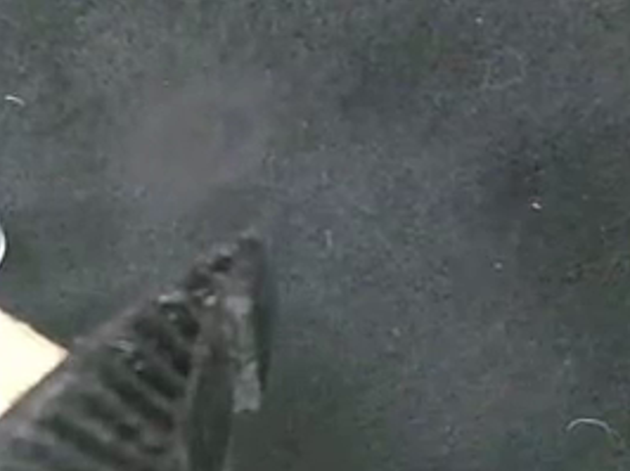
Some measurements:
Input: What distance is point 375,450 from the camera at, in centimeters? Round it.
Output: 23 centimeters.
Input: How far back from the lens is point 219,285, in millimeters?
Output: 121 millimeters.
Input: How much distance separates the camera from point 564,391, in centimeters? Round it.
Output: 22 centimeters.
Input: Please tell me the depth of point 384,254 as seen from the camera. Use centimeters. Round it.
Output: 21 centimeters.
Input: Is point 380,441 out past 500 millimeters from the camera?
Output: No.
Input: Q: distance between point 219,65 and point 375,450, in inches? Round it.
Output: 3 inches.
